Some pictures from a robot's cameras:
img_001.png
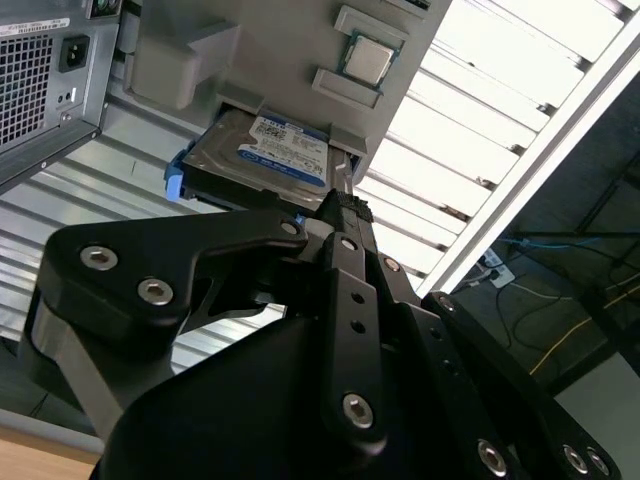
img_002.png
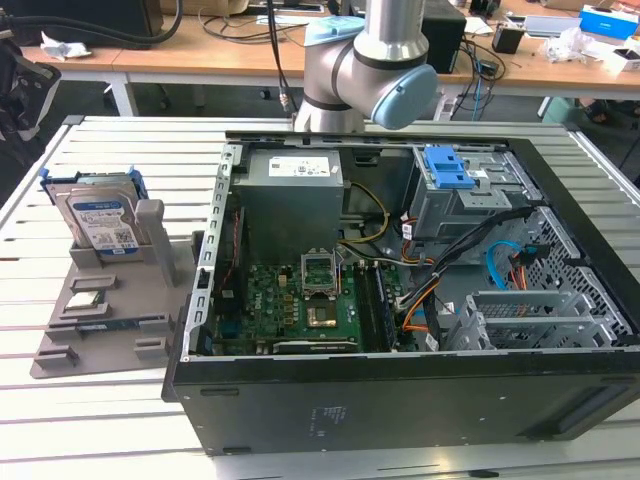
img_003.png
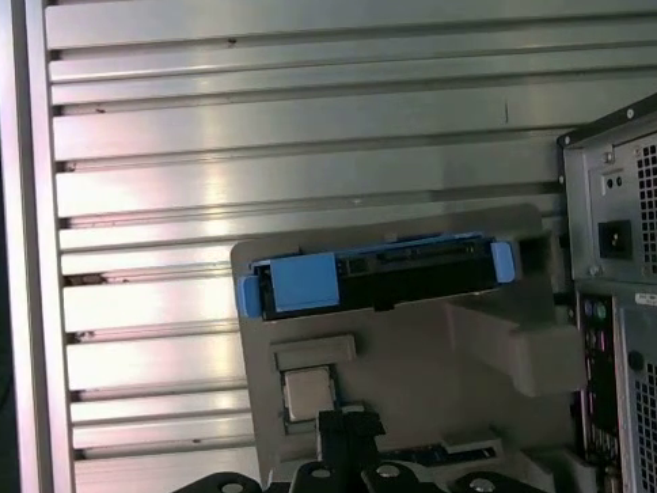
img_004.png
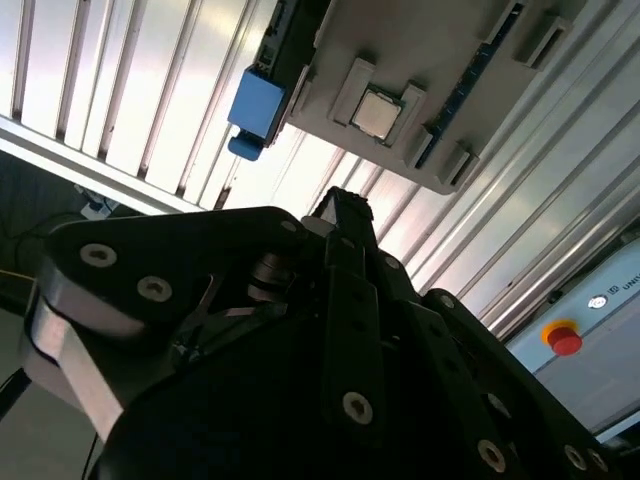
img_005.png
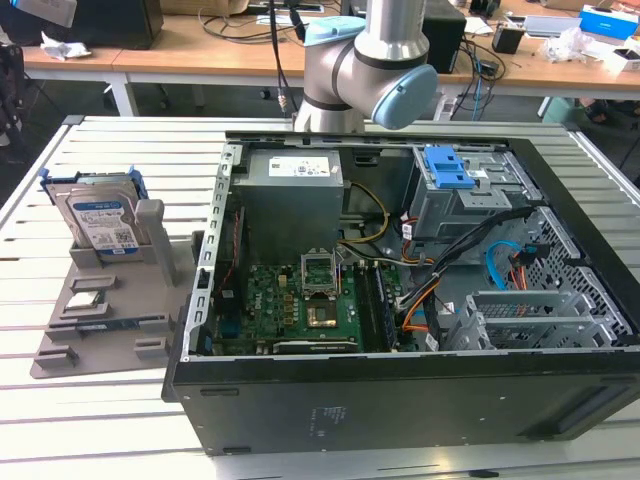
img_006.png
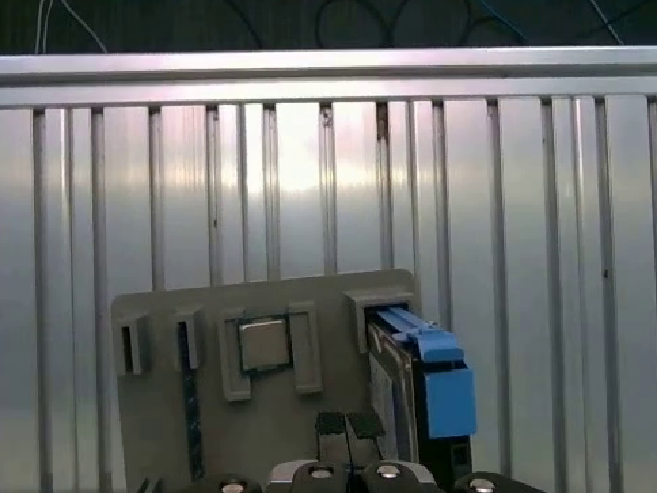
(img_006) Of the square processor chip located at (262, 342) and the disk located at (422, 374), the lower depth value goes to the disk.
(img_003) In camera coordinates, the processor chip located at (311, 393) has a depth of 35.6 centimeters.
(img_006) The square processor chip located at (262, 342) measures 3.1 centimeters across.
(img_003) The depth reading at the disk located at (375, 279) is 22.2 centimeters.
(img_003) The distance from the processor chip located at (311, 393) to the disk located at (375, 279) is 16.2 centimeters.
